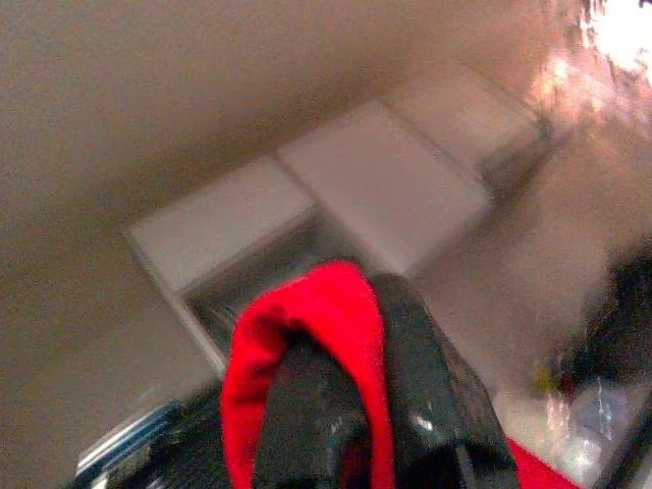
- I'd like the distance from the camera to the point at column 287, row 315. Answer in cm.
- Roughly 6.8 cm from the viewpoint.
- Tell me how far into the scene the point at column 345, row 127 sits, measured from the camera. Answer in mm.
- Maybe 948 mm.
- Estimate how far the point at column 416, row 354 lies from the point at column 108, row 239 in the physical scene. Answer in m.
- Roughly 0.931 m.
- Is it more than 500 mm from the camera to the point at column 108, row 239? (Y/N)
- Y
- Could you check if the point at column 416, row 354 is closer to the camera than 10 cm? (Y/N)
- Y
